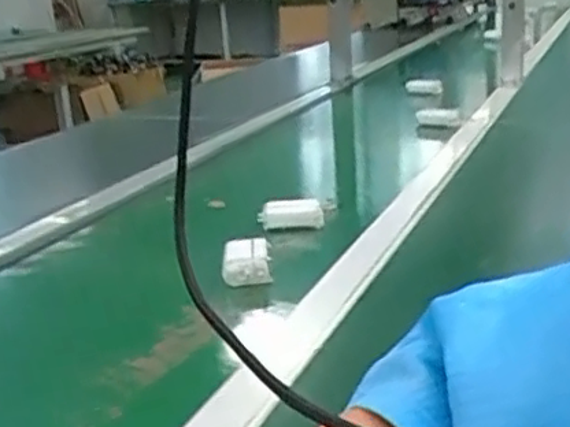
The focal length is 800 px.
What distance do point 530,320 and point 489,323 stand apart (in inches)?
0.71

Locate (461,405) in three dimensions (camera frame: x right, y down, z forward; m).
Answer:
(0.058, 0.064, 0.265)

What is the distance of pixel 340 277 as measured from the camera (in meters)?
0.69

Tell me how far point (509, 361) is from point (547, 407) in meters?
0.02

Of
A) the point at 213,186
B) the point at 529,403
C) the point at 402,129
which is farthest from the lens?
the point at 402,129

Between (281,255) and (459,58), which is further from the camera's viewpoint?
(459,58)

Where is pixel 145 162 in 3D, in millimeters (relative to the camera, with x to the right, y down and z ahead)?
(-276, -102, 1598)

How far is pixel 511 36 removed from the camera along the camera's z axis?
5.153ft

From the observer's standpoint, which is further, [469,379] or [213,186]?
[213,186]

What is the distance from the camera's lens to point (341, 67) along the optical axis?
1.77 metres

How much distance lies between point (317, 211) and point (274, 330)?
0.18m

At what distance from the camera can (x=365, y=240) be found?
28.97 inches

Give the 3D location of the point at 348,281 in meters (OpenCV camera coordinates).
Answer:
(0.055, 0.059, 0.698)

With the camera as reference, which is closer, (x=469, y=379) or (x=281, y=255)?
(x=469, y=379)

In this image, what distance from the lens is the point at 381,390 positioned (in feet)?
1.12

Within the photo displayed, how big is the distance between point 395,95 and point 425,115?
1.05m

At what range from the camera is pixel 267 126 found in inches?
51.67

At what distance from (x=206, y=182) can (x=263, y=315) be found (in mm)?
530

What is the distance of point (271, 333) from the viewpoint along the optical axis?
2.199ft

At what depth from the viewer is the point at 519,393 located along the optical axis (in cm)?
25.1

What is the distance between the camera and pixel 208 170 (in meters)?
1.15

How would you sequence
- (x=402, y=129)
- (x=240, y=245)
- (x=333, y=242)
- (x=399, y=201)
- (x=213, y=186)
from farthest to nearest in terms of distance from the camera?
(x=402, y=129) → (x=213, y=186) → (x=399, y=201) → (x=333, y=242) → (x=240, y=245)
